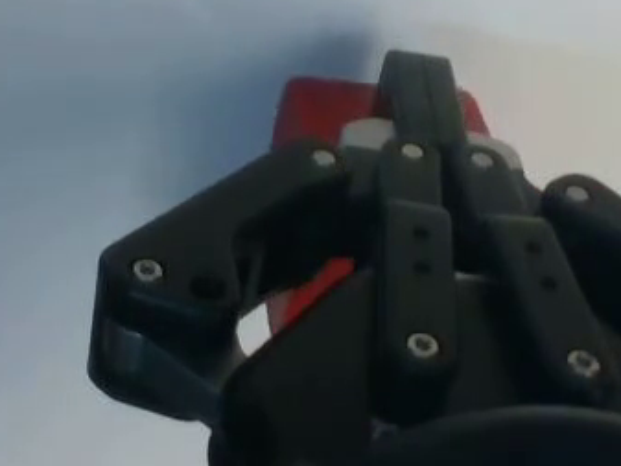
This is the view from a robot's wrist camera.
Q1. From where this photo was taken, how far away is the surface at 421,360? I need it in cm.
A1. 13.4 cm

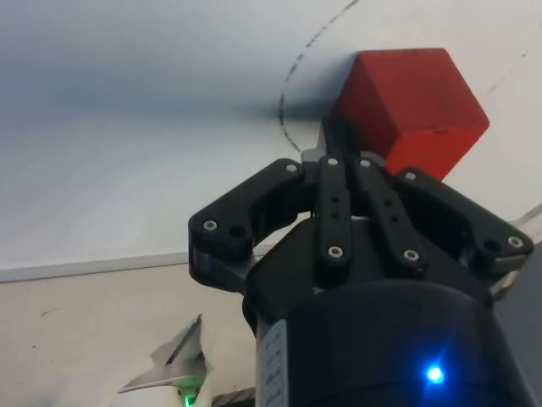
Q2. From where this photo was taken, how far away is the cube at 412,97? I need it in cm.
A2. 23.4 cm

